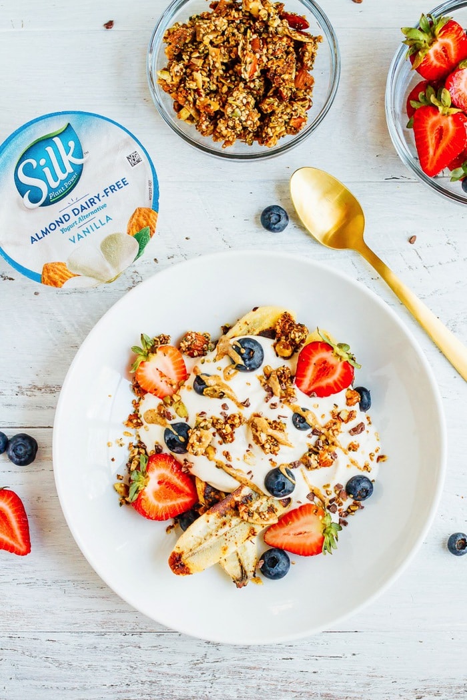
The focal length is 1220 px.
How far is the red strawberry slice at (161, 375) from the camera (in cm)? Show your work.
Edges: (141, 389), (182, 355)
True size ≈ 2.9 cm
Apparent size = √((182 - 141)² + (389 - 355)²) = 53 px
Distance = focal length × true size / apparent size = 1220 × 2.9 / 53 = 66.8 cm
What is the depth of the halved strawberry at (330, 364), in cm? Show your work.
Edges: (318, 330), (318, 397)
True size ≈ 3.6 cm
Apparent size = 397 - 330 = 67 px
Distance = focal length × true size / apparent size = 1220 × 3.6 / 67 = 65.6 cm
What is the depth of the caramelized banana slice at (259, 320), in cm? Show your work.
Edges: (226, 337), (284, 309)
True size ≈ 3.5 cm
Apparent size = √((284 - 226)² + (337 - 309)²) = 64 px
Distance = focal length × true size / apparent size = 1220 × 3.5 / 64 = 66.7 cm
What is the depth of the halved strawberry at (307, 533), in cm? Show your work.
Edges: (266, 530), (341, 529)
True size ≈ 4.0 cm
Apparent size = √((341 - 266)² + (530 - 529)²) = 75 px
Distance = focal length × true size / apparent size = 1220 × 4.0 / 75 = 65.1 cm
